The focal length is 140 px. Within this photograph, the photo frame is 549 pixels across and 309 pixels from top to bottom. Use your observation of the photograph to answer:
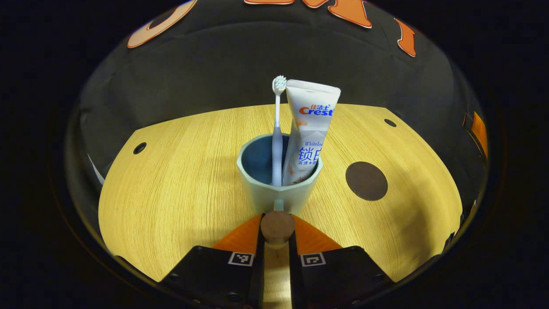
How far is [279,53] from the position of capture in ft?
0.948

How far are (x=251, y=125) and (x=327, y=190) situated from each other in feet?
0.827

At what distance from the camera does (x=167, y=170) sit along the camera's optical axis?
24.4cm

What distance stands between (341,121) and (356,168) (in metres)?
0.190

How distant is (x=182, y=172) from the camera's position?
0.792 ft

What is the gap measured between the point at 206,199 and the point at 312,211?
0.170 metres

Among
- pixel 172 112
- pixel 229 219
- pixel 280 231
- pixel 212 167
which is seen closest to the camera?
pixel 280 231

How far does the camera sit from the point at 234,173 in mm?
244

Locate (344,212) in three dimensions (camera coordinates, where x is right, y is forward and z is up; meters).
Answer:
(0.106, 0.179, -0.101)

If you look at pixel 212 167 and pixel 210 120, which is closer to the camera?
pixel 212 167

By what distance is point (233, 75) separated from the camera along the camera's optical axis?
32.9cm

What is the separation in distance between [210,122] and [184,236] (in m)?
0.336

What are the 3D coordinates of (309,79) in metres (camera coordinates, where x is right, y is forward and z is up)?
(0.106, 0.368, 0.264)

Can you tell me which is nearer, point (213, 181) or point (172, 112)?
point (213, 181)

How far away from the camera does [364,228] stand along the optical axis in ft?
0.514

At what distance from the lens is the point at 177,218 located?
0.171 m

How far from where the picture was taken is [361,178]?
0.222 meters
